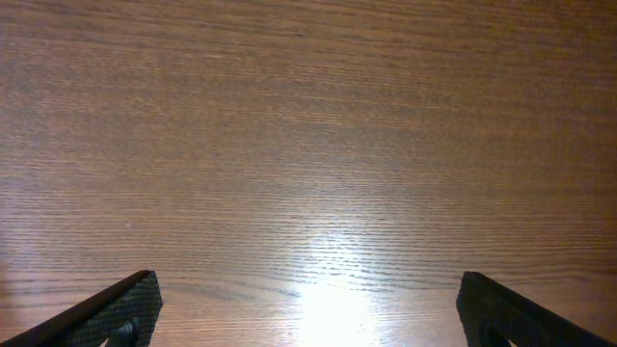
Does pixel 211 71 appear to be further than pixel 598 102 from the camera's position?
No

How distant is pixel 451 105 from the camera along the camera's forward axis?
0.208 m

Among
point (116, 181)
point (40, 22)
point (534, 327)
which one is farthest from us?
point (116, 181)

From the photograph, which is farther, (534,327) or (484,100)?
(484,100)

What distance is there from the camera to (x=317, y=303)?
0.245m

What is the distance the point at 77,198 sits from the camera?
0.190m

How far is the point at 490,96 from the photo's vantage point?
21.0 cm

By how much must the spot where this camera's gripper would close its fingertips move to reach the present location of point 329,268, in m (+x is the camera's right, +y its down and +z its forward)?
(0.018, 0.037, 0.141)

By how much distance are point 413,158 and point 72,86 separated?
21.1 cm

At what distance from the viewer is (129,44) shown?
0.550 feet

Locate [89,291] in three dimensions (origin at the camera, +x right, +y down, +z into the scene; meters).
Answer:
(-0.147, 0.081, 0.211)

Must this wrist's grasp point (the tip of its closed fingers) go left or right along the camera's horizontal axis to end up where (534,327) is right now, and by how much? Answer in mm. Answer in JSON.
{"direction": "right", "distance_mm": 48}

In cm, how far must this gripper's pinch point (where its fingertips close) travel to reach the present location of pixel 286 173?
11.7

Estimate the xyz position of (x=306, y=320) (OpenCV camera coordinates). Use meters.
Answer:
(0.000, 0.118, 0.248)

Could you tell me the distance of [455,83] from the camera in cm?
20.3

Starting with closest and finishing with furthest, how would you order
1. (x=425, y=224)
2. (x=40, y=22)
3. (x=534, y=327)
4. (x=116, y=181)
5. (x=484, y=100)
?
(x=534, y=327) → (x=40, y=22) → (x=116, y=181) → (x=484, y=100) → (x=425, y=224)

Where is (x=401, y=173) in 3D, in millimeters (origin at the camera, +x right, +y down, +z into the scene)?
(67, 1, 219)

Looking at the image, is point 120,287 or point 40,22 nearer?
point 120,287

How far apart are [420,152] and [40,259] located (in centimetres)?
26.0

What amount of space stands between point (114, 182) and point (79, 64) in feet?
0.226

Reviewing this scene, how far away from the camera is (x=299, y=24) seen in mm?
177

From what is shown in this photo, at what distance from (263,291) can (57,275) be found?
13.7 centimetres

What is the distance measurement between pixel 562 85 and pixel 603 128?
0.183 ft

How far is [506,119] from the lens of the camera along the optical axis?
21.8cm

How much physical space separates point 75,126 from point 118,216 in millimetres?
59

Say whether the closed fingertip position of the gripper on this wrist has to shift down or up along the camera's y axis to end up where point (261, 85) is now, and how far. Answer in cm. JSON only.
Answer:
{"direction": "up", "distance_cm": 8.6}

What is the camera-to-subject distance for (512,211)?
245mm
